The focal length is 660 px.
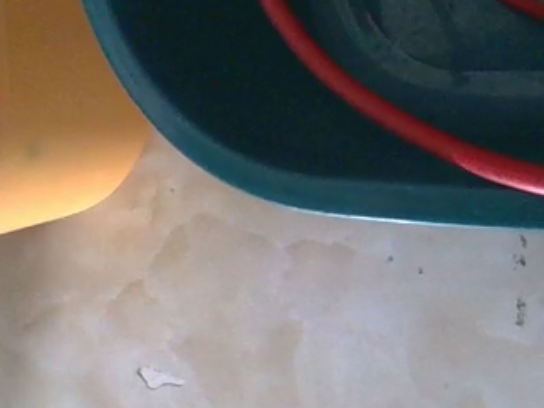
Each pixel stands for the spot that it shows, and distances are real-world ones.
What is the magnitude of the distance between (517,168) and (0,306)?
204 mm

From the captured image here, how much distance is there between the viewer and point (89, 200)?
18.3 centimetres

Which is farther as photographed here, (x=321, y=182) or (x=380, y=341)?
(x=380, y=341)

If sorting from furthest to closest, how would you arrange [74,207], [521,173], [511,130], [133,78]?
[74,207], [511,130], [133,78], [521,173]

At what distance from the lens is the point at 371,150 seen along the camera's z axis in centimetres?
10.7

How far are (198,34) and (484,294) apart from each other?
8.4 cm

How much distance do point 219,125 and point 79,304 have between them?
12.9 cm

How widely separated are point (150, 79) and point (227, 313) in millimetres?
94

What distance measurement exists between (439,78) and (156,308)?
0.11 meters

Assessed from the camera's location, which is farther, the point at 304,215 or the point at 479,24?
the point at 304,215

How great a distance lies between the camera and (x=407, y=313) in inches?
6.24

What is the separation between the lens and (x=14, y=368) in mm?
236

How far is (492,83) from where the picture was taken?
139 mm

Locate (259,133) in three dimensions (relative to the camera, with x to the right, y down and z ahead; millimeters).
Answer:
(-2, -11, 110)

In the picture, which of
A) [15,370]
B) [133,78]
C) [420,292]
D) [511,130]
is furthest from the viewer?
[15,370]

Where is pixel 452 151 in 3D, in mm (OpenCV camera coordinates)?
(23, -7, 84)

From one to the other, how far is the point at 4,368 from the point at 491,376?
17.2 centimetres

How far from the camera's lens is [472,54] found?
0.14m

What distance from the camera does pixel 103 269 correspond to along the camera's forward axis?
8.22 inches

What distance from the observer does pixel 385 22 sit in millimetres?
150

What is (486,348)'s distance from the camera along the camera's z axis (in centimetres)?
14.9

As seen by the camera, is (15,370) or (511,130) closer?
(511,130)

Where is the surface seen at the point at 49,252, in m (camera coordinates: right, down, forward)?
(-0.072, 0.016, 0.220)
